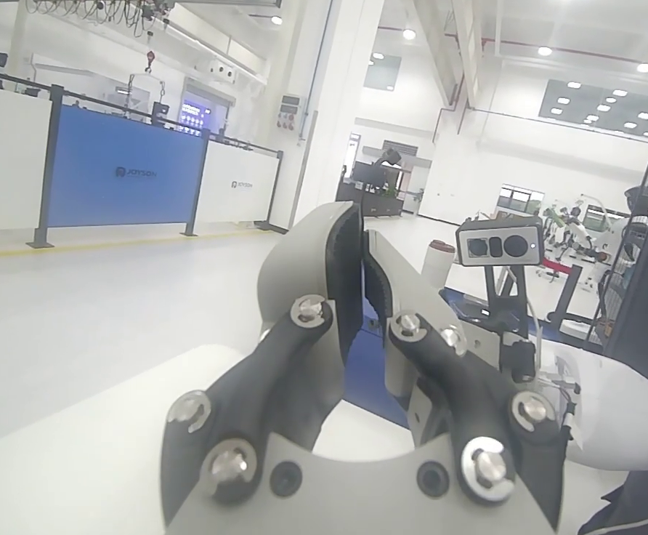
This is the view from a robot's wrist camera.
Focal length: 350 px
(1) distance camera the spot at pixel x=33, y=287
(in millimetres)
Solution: I'd estimate 2234 millimetres.
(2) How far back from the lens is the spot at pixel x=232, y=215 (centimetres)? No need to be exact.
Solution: The camera is 437 centimetres from the spot at pixel x=232, y=215.
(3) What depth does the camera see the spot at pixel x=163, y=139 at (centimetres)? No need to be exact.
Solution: The camera is 329 centimetres from the spot at pixel x=163, y=139.
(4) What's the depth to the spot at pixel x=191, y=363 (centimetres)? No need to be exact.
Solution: Approximately 69 centimetres.
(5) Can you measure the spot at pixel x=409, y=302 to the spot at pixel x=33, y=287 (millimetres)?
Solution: roughly 2779 millimetres
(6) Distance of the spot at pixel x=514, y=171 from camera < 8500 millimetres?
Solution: yes
